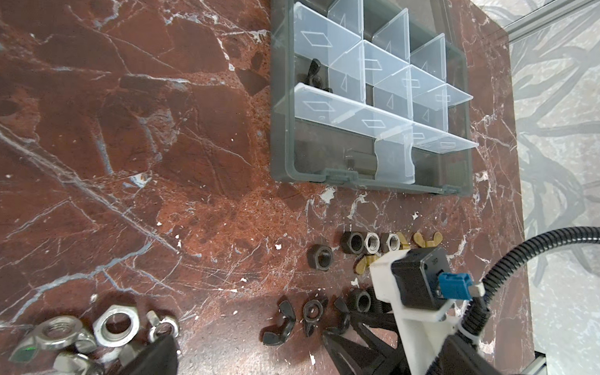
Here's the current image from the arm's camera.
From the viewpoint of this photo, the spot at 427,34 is 345 millimeters away.
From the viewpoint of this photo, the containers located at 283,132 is 219 millimeters away.
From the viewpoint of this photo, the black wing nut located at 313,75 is 276 millimeters away.
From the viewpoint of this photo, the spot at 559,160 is 565 millimeters away.
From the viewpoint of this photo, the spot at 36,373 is 158 millimeters away.
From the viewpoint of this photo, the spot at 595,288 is 505 millimeters away.
